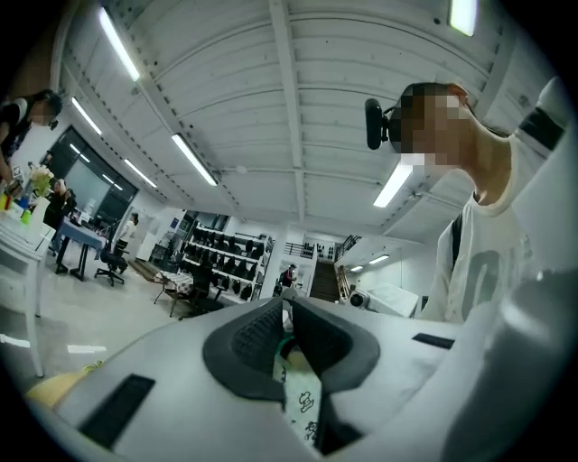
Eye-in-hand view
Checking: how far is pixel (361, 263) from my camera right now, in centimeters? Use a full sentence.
In camera coordinates, pixel (361, 263) has a depth of 516.9 cm.
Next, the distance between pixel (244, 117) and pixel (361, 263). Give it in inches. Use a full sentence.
Measured point to point, pixel (244, 117) and pixel (361, 263) are 233.6 in apart.
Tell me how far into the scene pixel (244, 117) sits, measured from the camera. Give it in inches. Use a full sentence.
The distance from the camera to pixel (244, 117) is 59.6 in.
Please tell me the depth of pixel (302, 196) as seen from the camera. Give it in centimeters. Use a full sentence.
The distance from the camera to pixel (302, 196) is 262.7 cm.
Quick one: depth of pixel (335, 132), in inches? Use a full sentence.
In this image, the depth of pixel (335, 132) is roughly 58.5 in.
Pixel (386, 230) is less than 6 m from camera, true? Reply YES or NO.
YES
